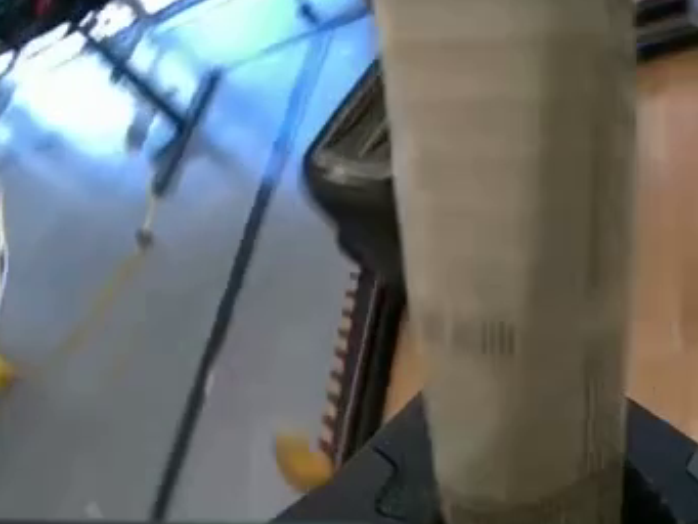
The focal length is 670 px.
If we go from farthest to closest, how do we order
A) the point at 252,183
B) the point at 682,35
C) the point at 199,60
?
the point at 199,60
the point at 252,183
the point at 682,35

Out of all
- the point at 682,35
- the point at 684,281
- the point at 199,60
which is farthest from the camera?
the point at 199,60

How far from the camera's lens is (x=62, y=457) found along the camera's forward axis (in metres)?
2.208

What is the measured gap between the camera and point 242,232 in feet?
7.822

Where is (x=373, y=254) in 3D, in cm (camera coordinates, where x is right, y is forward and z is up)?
(2.0, 50.4, 0.5)

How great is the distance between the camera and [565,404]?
5.8cm

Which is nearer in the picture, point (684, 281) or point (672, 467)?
point (672, 467)

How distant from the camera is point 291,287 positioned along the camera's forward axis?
2.065 meters

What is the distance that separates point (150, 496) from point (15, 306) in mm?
1462

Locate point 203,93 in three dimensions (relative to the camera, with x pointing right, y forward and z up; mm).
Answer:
(-662, 3229, 788)

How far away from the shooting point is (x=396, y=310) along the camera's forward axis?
59.5 centimetres

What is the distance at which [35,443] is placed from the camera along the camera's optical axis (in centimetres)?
233.6

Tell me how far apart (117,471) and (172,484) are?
249 millimetres

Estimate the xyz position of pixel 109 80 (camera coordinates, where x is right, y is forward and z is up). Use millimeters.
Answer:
(-1300, 3888, 1000)

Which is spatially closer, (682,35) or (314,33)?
(682,35)

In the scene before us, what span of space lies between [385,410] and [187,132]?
107.74 inches

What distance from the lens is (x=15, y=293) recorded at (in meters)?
3.053

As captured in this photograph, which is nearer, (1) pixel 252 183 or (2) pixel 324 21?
(1) pixel 252 183

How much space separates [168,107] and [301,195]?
1070 millimetres

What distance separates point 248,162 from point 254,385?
3.408ft

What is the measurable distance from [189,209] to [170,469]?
110.6 centimetres

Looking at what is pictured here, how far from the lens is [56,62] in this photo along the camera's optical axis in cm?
419.8

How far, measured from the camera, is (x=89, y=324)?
8.479 ft
